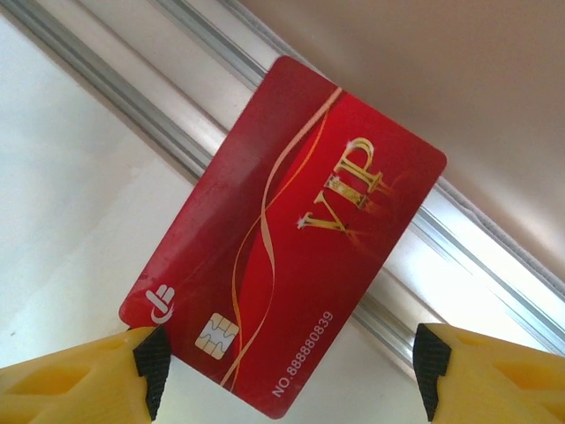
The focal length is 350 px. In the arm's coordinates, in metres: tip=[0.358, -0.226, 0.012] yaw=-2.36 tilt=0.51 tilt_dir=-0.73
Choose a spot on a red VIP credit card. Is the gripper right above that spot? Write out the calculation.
Red VIP credit card: pixel (301, 207)
Where the gripper would land: (289, 344)
Error right in the image ~ 0.003 m
Error up in the image ~ 0.036 m
Image right, in the arm's axes = (cos(yaw), sin(yaw)) = (cos(-2.36), sin(-2.36)) = (-0.710, -0.704)
Image up, in the arm's axes = (-sin(yaw), cos(yaw)) = (0.704, -0.710)
Move = error right * image right + error up * image up = 0.003 * (-0.710, -0.704) + 0.036 * (0.704, -0.710) = (0.023, -0.028) m
Target = tip + move = (0.358, -0.226) + (0.023, -0.028) = (0.381, -0.254) m
Distance to move = sqrt(0.023**2 + (-0.028)**2) = 0.036 m
Lined up (within 0.02 m)? 0.036 >= 0.02, so no
